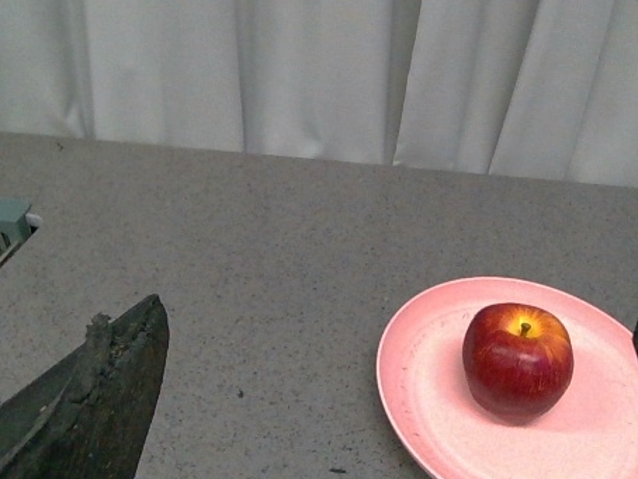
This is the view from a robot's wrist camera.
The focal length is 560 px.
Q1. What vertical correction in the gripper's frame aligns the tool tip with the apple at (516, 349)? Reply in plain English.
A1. Move 20.4cm down.

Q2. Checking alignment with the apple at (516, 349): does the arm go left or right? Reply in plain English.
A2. The apple at (516, 349)? right.

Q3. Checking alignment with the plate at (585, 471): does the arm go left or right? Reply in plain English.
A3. The plate at (585, 471)? right.

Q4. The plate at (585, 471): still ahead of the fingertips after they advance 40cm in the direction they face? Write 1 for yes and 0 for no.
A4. 0

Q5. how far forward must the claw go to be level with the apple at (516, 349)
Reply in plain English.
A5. Around 20.6cm to go.

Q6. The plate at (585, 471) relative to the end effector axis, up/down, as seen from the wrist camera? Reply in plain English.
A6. Shift 27.5cm down to line up.

